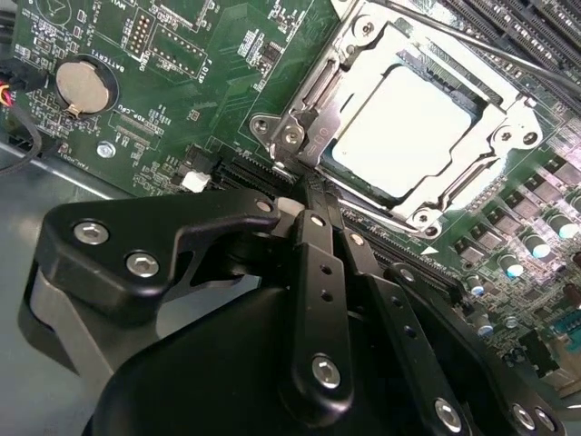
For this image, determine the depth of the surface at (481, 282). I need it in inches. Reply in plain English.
The surface at (481, 282) sits 7.3 in from the camera.
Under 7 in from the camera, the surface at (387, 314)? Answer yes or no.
yes
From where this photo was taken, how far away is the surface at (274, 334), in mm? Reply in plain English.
The distance from the camera to the surface at (274, 334) is 74 mm.
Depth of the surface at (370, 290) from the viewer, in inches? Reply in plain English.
The surface at (370, 290) is at a depth of 3.8 in.
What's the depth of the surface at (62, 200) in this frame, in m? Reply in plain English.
From the viewpoint of this photo, the surface at (62, 200) is 0.150 m away.
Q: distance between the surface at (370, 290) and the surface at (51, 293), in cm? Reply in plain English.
The 3D distance between the surface at (370, 290) and the surface at (51, 293) comes to 7.3 cm.
